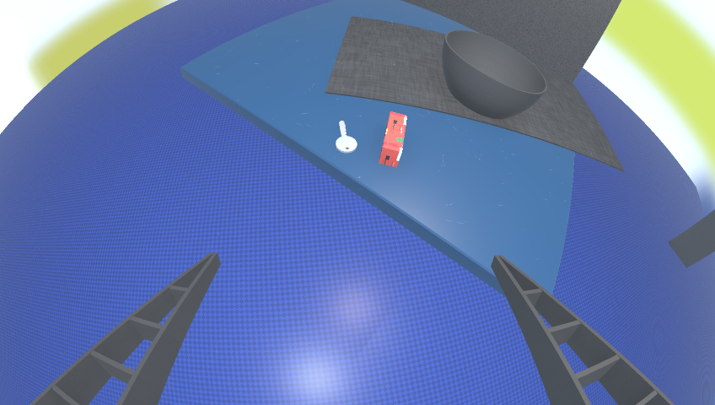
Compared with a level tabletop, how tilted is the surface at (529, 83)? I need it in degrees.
75
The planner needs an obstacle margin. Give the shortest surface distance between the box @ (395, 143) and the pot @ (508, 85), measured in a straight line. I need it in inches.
5
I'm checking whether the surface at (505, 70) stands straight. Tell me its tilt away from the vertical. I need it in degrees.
21
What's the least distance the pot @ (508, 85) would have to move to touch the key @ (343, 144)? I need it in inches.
8
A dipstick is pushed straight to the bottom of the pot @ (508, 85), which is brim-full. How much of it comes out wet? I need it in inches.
3
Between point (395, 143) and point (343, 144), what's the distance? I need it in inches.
3
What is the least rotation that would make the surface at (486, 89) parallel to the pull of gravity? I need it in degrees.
9
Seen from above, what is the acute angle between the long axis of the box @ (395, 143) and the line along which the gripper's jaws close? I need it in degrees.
78
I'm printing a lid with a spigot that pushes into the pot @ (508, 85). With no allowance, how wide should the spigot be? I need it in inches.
8
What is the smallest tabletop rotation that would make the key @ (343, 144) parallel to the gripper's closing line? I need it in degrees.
89
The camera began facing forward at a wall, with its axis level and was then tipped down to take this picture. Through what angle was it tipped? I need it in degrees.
59
